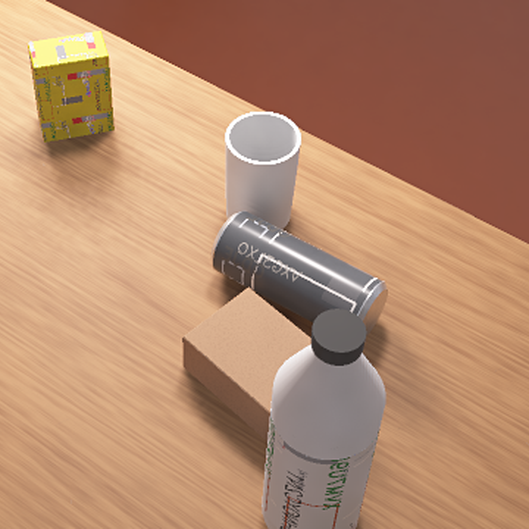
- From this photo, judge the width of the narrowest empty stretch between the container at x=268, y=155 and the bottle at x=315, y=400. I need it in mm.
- 214 mm.
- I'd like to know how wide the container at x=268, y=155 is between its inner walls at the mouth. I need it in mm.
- 53 mm.
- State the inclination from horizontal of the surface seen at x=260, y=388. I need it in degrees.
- 0°.
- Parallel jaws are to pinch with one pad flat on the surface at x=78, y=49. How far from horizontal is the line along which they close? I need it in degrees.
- 90°.
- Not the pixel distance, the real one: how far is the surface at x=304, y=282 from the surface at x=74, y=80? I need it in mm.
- 277 mm.
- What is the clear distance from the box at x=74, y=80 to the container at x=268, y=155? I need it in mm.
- 130 mm.
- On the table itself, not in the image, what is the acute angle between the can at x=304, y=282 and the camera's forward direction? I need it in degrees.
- 60°.
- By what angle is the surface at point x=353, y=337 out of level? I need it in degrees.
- 1°.
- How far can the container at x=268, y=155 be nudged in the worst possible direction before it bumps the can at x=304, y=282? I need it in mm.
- 6 mm.
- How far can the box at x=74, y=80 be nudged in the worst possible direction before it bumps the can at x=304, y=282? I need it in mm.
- 173 mm.
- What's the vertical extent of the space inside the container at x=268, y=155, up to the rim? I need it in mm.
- 86 mm.
